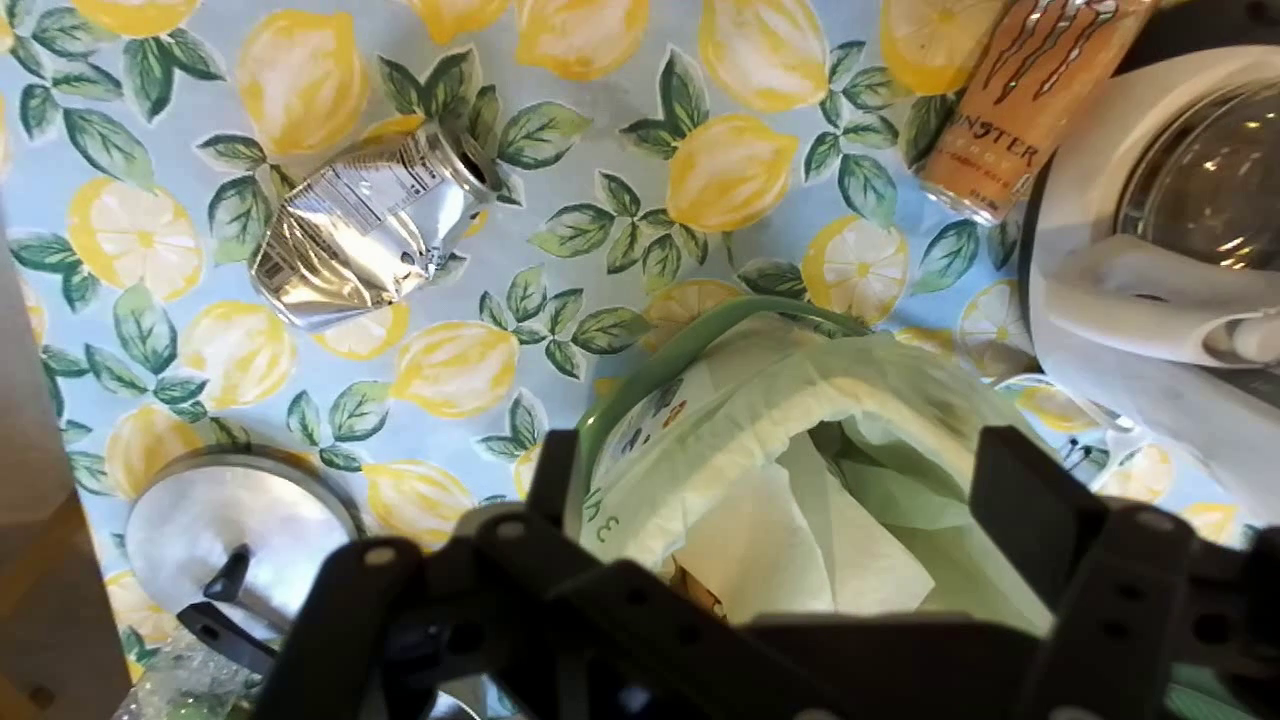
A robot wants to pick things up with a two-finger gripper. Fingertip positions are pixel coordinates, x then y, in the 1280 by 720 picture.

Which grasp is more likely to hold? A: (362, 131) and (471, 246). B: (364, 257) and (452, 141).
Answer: A

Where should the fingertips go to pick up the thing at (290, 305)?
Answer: [[345, 137], [459, 255]]

